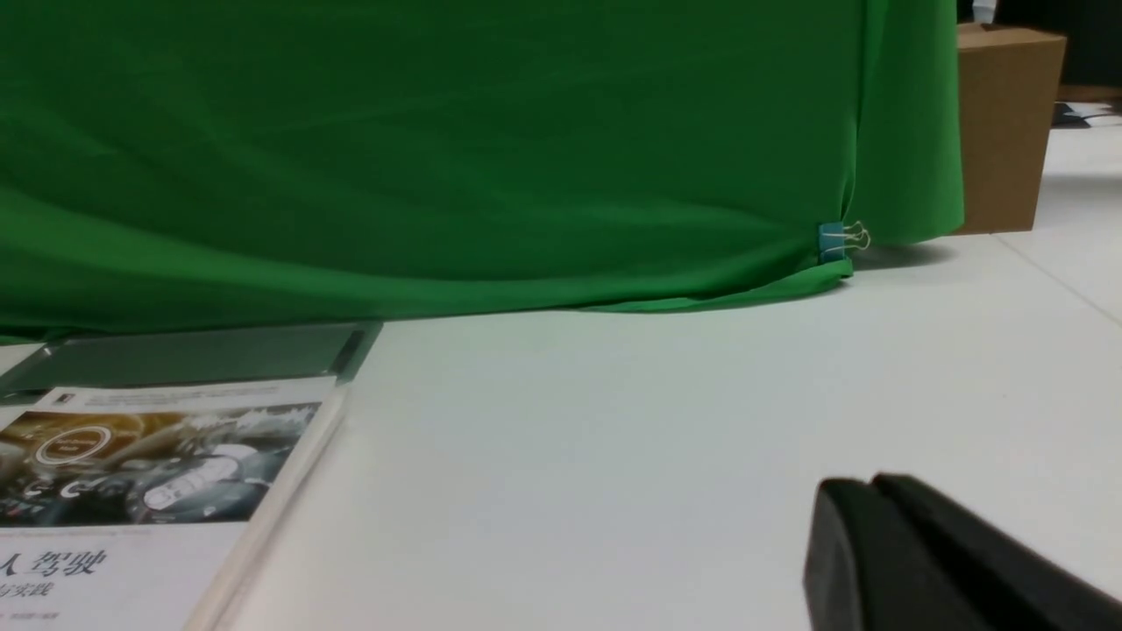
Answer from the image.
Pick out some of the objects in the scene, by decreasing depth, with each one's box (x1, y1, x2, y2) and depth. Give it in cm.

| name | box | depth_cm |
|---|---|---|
| green cloth | [0, 0, 962, 338] | 62.9 |
| brown cardboard box | [958, 24, 1065, 234] | 62.6 |
| binder clip | [818, 221, 871, 264] | 60.8 |
| white book | [0, 377, 347, 631] | 40.5 |

